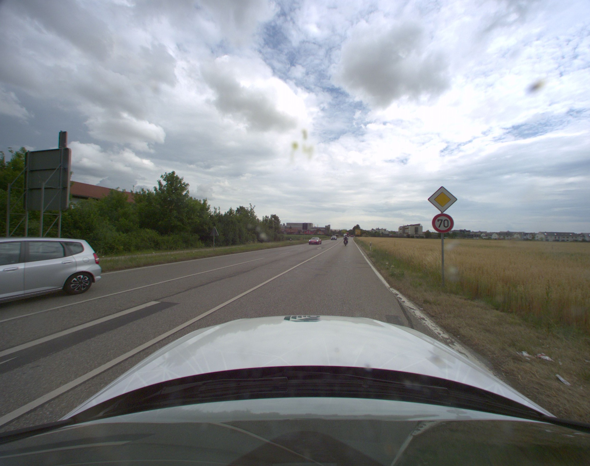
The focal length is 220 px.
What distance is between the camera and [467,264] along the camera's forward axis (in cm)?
791

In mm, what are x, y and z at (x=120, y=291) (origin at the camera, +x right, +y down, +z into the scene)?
(-4780, 1589, 5921)

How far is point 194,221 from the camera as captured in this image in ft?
85.1

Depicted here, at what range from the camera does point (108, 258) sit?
6368mm

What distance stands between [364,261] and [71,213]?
19.3m

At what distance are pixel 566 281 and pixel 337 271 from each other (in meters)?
6.24

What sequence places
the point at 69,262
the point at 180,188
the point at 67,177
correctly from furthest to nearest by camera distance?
the point at 180,188, the point at 67,177, the point at 69,262

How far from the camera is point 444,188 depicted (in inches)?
276

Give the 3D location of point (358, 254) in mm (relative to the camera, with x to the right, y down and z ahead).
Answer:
(4883, 1849, 18286)

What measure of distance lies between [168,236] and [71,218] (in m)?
9.27

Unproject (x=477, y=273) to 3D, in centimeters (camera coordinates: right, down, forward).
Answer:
(550, 127, 681)

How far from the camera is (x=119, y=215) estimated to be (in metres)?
20.0

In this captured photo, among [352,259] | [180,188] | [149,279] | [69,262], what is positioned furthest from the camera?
[180,188]

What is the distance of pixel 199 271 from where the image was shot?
926 cm

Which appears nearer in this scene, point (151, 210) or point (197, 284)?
point (197, 284)

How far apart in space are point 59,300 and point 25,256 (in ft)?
4.02

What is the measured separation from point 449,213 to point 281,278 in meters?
5.92

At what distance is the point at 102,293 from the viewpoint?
227 inches

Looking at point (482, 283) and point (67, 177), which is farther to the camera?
point (67, 177)

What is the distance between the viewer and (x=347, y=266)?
10.8 meters

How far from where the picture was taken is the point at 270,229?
158 ft

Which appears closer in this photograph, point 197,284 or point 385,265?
point 197,284

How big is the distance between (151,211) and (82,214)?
7814 millimetres
